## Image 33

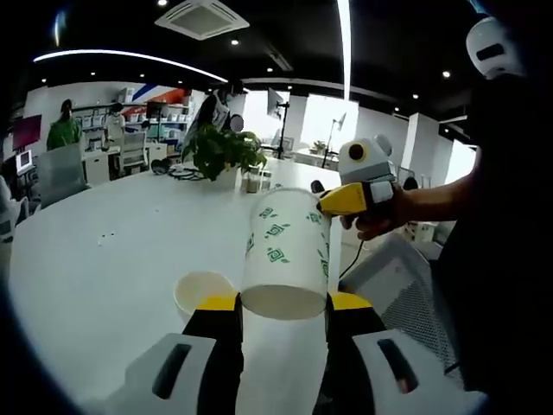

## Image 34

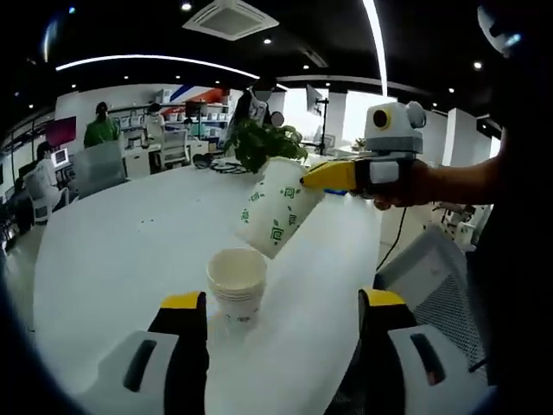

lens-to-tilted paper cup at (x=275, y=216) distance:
0.5 ft
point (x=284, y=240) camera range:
0.5 ft
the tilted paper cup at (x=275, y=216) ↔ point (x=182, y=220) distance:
1.4 ft
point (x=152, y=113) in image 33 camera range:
8.9 ft
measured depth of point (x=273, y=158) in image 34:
0.6 ft
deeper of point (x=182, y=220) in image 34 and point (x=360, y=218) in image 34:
point (x=360, y=218) in image 34
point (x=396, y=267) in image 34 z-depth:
1.0 ft
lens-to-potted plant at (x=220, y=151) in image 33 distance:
2.3 ft
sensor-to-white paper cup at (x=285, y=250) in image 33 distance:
0.4 ft
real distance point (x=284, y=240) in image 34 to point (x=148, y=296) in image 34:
0.9 ft
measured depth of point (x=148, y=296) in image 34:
0.8 ft
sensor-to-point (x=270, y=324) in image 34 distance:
0.8 ft
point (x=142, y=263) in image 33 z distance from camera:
1.0 ft
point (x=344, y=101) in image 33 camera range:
15.3 ft
